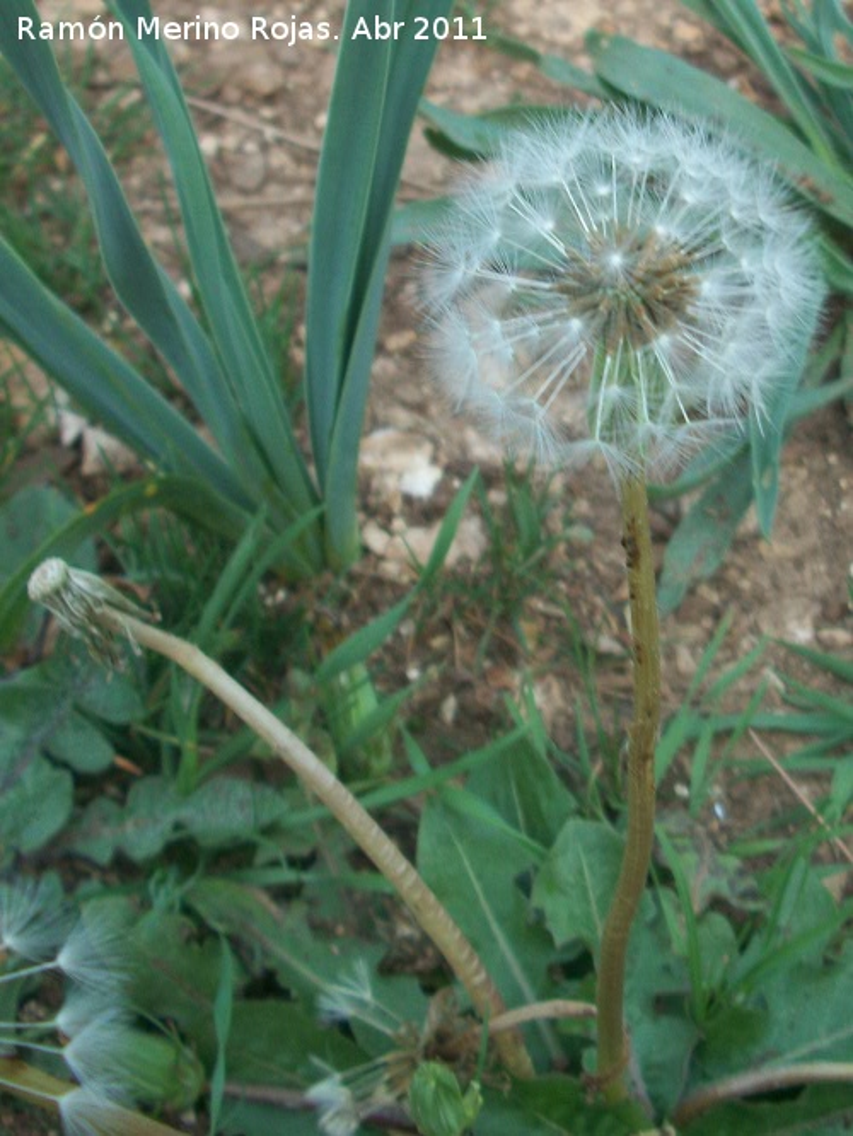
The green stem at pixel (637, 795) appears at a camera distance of 0.229 metres.
